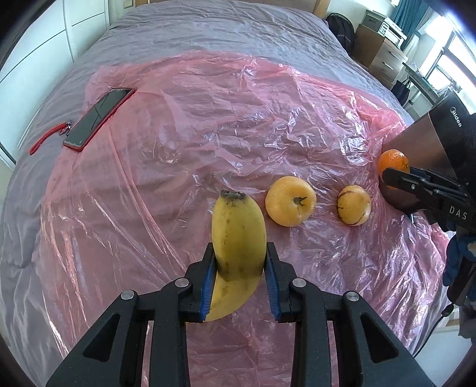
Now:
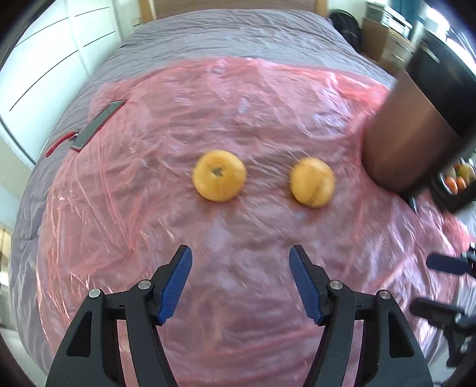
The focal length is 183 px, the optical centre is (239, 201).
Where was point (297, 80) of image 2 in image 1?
[325, 96]
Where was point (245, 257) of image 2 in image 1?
[318, 277]
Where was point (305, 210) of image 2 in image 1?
[349, 230]
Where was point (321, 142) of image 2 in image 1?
[356, 167]
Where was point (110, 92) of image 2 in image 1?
[110, 77]
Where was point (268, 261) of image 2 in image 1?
[334, 276]
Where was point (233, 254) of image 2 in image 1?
[309, 275]
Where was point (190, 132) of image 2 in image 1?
[244, 145]
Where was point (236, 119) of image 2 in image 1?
[287, 136]
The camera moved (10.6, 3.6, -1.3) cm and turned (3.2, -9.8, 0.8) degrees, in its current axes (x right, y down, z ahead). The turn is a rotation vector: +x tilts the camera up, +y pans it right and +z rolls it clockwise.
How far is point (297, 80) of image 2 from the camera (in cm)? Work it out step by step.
In image 1: (325, 96)
Lens distortion: too large to triangulate
Estimated depth ≈ 28.4 cm
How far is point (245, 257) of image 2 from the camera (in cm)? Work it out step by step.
In image 1: (318, 277)
Lens distortion: too large to triangulate
Estimated depth ≈ 15.9 cm
